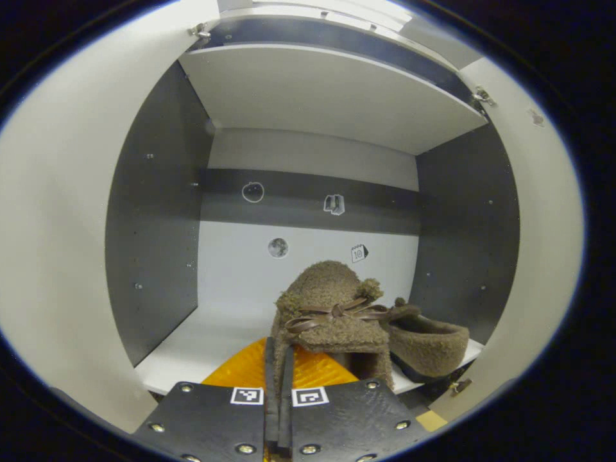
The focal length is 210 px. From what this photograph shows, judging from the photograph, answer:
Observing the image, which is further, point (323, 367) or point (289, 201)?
point (289, 201)

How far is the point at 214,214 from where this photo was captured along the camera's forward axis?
0.916 ft

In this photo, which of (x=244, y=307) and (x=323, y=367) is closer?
(x=323, y=367)

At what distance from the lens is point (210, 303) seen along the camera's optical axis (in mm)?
284

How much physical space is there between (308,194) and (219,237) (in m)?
0.155

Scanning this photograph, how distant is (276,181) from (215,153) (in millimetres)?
107

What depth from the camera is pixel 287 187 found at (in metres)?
0.304

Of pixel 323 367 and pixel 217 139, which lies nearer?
pixel 323 367

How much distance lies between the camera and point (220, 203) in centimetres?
27.9

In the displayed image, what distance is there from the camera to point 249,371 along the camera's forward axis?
77 millimetres

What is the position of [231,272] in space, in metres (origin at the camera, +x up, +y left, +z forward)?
(-0.072, 0.114, 0.291)

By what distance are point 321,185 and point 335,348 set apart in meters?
0.271

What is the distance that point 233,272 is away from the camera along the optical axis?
292 millimetres

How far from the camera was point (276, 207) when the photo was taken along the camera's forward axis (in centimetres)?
30.2

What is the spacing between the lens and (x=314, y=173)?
31.3cm

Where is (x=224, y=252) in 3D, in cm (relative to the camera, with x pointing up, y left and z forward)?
(-3.7, 12.5, 28.7)

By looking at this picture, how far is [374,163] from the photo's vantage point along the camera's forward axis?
33.8cm

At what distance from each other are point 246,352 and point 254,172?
26.8cm

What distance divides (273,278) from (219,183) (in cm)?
18.3

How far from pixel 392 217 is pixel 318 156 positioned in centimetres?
17.5

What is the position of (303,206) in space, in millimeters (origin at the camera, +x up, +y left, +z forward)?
(42, 7, 311)
